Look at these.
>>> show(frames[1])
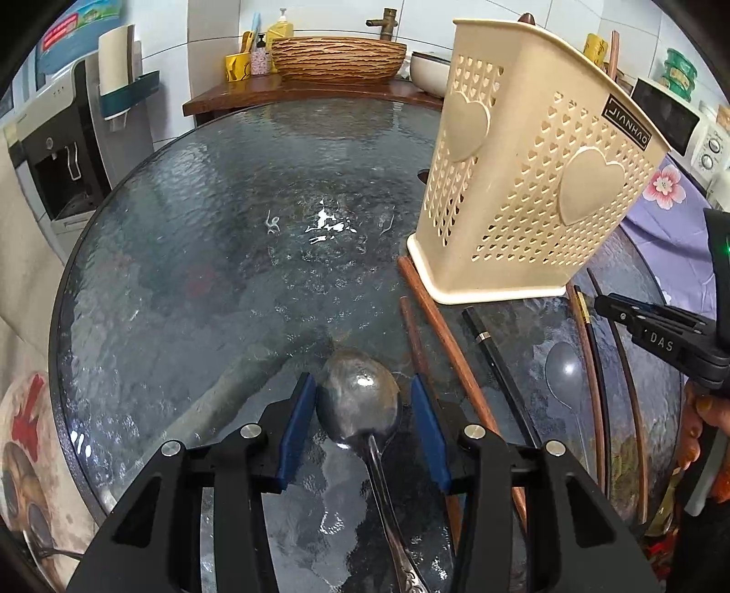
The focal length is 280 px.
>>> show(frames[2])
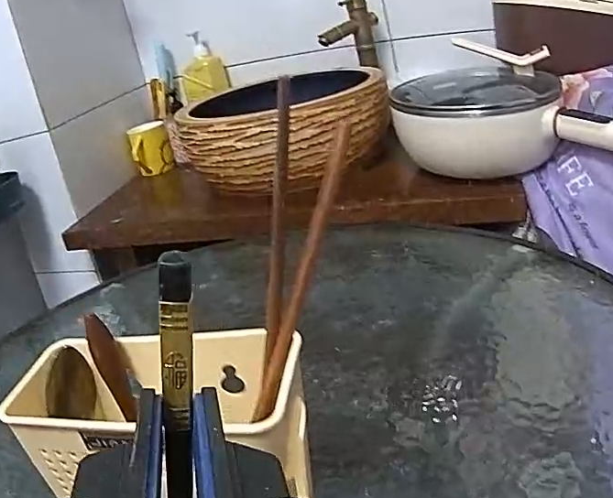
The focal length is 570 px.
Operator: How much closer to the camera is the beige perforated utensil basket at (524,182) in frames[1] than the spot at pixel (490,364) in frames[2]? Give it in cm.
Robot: 36.3
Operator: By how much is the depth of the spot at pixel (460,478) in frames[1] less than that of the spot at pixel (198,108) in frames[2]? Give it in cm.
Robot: 98.4
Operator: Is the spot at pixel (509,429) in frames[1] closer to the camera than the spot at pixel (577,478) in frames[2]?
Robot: Yes
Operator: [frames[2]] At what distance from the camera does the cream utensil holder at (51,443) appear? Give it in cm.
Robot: 23.9
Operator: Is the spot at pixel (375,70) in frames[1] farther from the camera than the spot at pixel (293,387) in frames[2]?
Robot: Yes
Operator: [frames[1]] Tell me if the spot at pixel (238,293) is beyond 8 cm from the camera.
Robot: Yes
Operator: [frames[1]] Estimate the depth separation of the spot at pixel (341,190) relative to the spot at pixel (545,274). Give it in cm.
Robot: 6.9
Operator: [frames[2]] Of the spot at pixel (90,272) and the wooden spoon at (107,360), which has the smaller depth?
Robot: wooden spoon at (107,360)
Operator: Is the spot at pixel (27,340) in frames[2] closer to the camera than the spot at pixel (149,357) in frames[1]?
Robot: No
